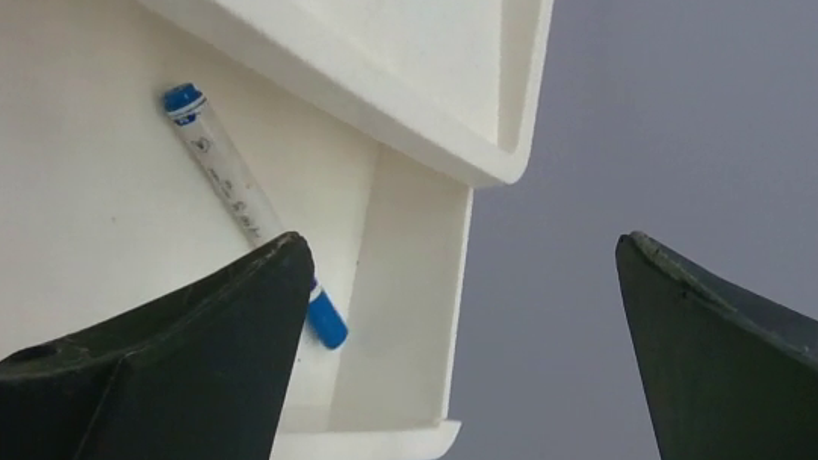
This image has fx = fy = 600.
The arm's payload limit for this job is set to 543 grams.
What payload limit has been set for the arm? 543 grams
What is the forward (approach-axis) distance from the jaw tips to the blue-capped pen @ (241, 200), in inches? around 2.9 inches
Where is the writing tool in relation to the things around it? The marker is lying in the white drawer or tray, partly hidden behind the left gripper finger.
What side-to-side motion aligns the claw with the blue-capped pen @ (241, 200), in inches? 3.8 inches to the left
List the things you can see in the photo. Marker, white drawer or tray, white container edge above it, dark gripper fingers, grey-blue background
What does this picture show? Two dark gripper fingers reach over an open white drawer or tray that holds a white marker with blue ends.
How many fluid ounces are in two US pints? 32 fluid ounces
